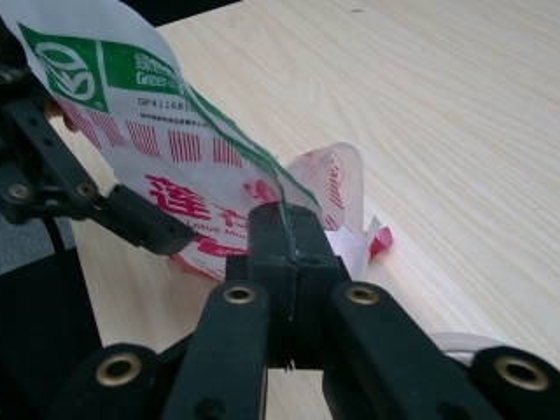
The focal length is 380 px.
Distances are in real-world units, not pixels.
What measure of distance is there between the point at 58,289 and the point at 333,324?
1.103 feet

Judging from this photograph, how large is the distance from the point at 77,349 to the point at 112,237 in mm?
109

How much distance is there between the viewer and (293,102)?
1.188 feet

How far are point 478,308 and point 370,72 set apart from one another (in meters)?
0.251

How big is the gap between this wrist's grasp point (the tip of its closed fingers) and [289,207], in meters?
0.013

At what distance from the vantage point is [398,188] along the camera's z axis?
29.6 centimetres

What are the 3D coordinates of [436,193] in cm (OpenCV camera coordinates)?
(11.5, -1.2, 29.2)

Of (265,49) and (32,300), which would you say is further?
(265,49)

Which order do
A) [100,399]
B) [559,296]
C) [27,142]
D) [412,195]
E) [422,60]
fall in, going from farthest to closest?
1. [422,60]
2. [412,195]
3. [559,296]
4. [27,142]
5. [100,399]

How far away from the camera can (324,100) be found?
14.27 inches

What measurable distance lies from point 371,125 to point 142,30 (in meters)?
0.284

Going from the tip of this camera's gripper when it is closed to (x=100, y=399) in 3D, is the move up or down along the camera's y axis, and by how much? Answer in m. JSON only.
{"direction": "down", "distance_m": 0.019}

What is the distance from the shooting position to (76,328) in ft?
1.010

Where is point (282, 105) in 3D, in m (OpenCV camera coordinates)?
(0.002, -0.098, 0.359)

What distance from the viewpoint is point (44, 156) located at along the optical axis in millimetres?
138

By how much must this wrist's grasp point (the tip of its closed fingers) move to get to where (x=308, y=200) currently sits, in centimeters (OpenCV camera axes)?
(1.0, -0.9, 0.9)

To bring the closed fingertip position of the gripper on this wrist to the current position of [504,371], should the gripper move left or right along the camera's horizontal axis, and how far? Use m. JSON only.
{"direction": "right", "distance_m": 0.034}

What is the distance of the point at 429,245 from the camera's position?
0.264 meters

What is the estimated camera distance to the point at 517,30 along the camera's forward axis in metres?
0.431

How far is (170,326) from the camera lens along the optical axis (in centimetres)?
23.0

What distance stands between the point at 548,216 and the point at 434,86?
0.158m

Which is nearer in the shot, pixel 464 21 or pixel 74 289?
pixel 74 289

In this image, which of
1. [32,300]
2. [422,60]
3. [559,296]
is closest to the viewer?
[559,296]

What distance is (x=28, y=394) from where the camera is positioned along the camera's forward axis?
27.3cm

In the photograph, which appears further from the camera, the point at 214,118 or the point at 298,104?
the point at 298,104

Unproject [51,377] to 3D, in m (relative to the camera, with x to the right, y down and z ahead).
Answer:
(-0.180, 0.132, 0.284)

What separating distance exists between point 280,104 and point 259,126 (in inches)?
1.48
